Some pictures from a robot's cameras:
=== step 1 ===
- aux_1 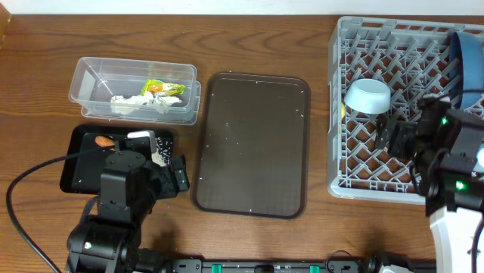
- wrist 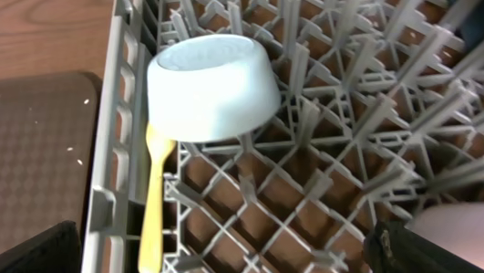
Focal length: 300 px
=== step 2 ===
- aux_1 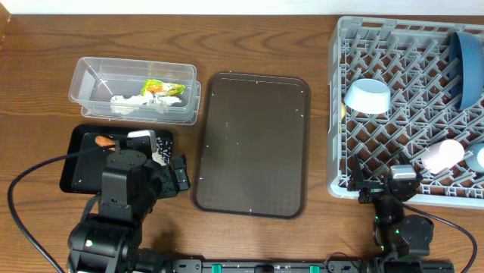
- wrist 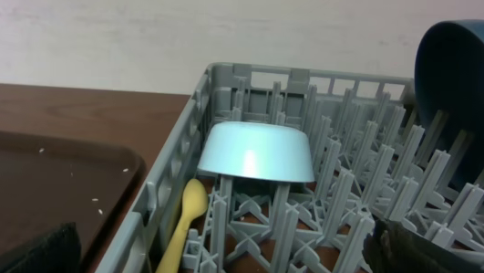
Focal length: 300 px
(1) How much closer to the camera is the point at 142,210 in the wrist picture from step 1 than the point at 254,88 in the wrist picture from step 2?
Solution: 23.2 centimeters.
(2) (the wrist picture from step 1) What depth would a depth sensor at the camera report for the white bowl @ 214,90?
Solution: 20.9 centimeters.
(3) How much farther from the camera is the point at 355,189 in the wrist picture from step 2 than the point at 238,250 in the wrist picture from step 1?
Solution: 9.3 centimeters.
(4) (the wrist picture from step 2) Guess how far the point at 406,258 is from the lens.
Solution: 8.3 centimeters.
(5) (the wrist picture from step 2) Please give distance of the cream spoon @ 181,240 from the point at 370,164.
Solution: 28.1 centimeters.
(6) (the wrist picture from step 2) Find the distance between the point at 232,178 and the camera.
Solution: 26.8 centimeters.
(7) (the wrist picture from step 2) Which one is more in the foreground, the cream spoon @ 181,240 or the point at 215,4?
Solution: The cream spoon @ 181,240.
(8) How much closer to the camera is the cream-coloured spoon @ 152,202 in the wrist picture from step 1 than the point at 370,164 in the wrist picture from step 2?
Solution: 14.9 centimeters.
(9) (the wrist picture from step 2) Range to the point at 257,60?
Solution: 57.8 centimeters.
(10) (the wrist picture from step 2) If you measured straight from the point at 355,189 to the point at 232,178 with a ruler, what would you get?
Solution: 18.0 centimeters.
